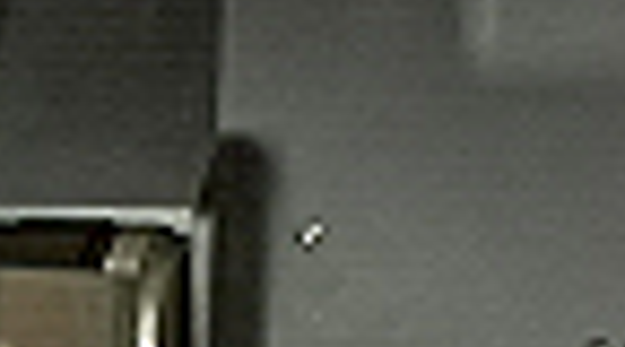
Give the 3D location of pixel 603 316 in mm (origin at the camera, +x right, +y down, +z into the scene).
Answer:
(128, 66, 388)

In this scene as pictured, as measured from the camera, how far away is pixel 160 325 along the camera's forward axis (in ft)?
1.112

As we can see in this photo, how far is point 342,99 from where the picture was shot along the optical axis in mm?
426

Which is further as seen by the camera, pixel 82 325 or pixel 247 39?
pixel 247 39

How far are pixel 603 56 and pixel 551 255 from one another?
0.102m

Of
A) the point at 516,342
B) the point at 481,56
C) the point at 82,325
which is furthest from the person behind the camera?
the point at 481,56

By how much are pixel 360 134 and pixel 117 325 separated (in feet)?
0.545

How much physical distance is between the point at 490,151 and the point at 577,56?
0.204ft

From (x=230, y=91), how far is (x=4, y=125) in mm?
158

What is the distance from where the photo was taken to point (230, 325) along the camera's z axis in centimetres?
38.0

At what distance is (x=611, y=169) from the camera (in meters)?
0.406

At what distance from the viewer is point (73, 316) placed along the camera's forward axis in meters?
0.293

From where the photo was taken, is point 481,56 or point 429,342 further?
point 481,56

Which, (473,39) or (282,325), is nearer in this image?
(282,325)

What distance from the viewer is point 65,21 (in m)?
0.501

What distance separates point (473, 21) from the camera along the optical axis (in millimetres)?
431

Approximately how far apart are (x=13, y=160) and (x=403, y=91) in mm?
237

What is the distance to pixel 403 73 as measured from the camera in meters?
0.427

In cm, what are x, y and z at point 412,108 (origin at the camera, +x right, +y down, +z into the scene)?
(4.8, -3.3, 42.2)

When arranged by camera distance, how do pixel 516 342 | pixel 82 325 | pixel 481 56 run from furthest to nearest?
pixel 481 56, pixel 516 342, pixel 82 325

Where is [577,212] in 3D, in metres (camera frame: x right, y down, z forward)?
(0.121, 0.019, 0.402)

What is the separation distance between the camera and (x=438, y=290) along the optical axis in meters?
0.397

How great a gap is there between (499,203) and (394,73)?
84mm
